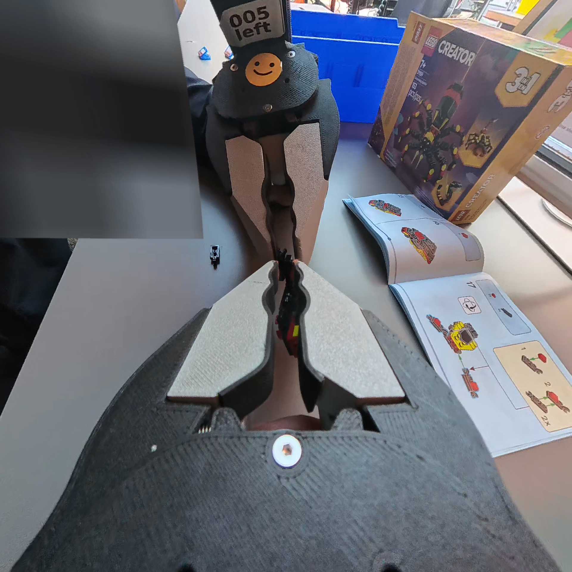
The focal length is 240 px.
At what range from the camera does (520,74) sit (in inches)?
7.24

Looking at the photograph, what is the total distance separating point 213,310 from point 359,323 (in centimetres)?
5.6

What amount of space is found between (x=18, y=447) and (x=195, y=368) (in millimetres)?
156

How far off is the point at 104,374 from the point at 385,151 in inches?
16.09

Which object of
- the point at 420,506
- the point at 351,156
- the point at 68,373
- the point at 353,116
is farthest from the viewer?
the point at 353,116

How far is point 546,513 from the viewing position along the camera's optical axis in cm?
13.5

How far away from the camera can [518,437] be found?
15.6 cm

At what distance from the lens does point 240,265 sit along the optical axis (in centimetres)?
22.4

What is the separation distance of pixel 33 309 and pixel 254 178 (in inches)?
8.07

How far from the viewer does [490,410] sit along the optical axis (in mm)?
164

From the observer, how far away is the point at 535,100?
0.587ft

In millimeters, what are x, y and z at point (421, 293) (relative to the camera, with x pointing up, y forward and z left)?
(-6, 214, -121)

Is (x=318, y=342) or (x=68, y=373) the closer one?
(x=318, y=342)

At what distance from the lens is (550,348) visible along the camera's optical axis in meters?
0.192

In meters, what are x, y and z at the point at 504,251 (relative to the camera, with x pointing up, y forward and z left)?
(0.037, 0.259, -0.235)

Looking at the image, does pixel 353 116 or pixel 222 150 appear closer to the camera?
pixel 222 150

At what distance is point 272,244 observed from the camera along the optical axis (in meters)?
0.152
